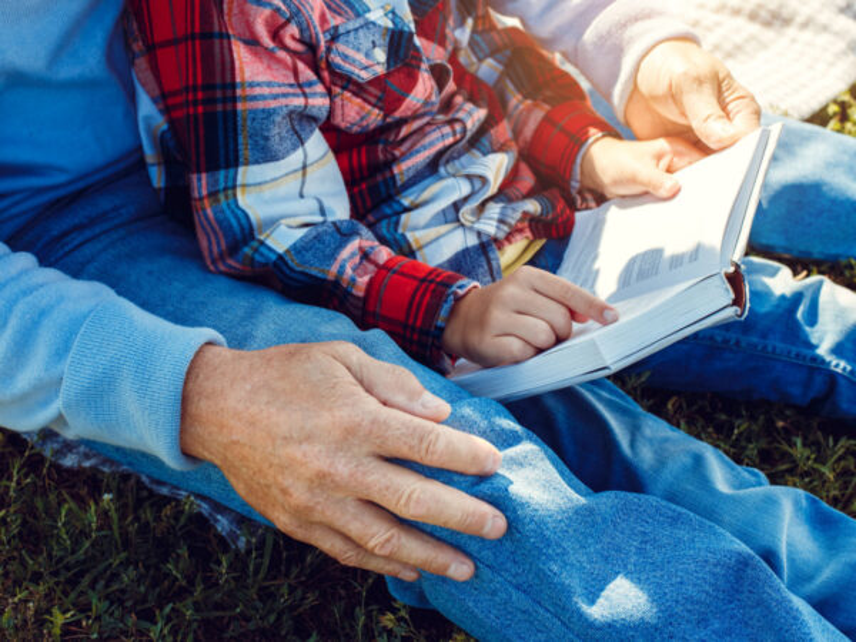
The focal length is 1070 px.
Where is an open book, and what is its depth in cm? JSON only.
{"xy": [648, 271], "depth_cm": 71.7}
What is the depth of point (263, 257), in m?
0.714
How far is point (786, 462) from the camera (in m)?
0.835
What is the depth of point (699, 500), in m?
0.695
